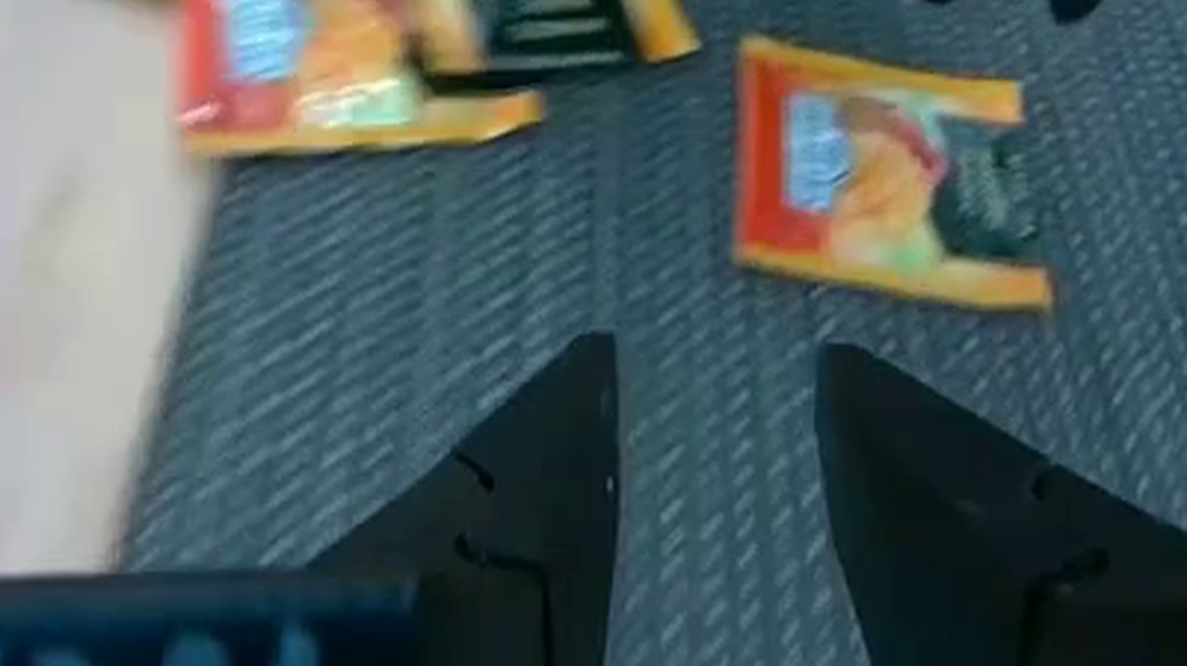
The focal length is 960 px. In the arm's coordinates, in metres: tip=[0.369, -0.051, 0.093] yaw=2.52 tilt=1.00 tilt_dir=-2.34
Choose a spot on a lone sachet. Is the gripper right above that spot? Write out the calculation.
Lone sachet: at (886, 179)
Going straight down, the gripper lands at: (603, 581)
Error right in the image ≈ 0.065 m
Error up in the image ≈ 0.096 m
Image right, in the arm's axes = (cos(yaw), sin(yaw)) = (cos(2.52), sin(2.52)) = (-0.813, 0.582)
Image up, in the arm's axes = (-sin(yaw), cos(yaw)) = (-0.582, -0.813)
Move = error right × image right + error up × image up = 0.065 × (-0.813, 0.582) + 0.096 × (-0.582, -0.813) = (-0.109, -0.040) m
Target = tip + move = (0.369, -0.051) + (-0.109, -0.040) = (0.260, -0.091) m
Distance to move = √((-0.109)² + (-0.040)²) = 0.116 m
Lined up (within 0.02 m)? 0.116 ≥ 0.02, so no
